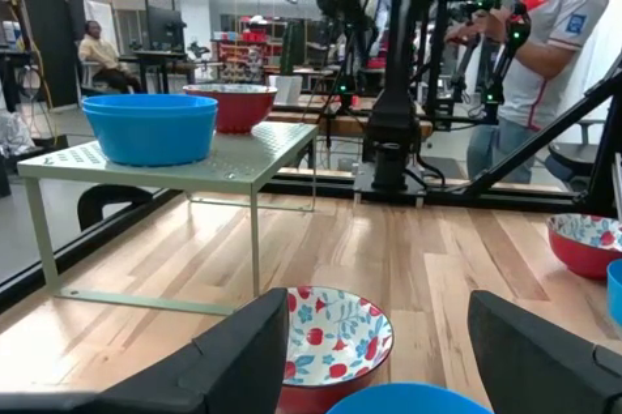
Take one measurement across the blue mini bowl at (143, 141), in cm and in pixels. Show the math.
Actual size ~ 4.5 cm
Edges: (150, 117), (151, 167)
Size in pixels = sqrt((151 - 150)**2 + (167 - 117)**2) = 50 px
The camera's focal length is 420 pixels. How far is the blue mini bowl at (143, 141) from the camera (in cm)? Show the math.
Distance = focal length * actual size / size in pixels = 420 * 4.5 / 50 = 37.8 cm
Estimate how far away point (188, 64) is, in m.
3.271
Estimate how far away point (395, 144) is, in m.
0.712
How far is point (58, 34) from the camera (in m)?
3.653
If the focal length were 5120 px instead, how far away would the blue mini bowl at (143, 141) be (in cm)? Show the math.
Distance = focal length * actual size / size in pixels = 5120 * 4.5 / 50 = 460.8 cm
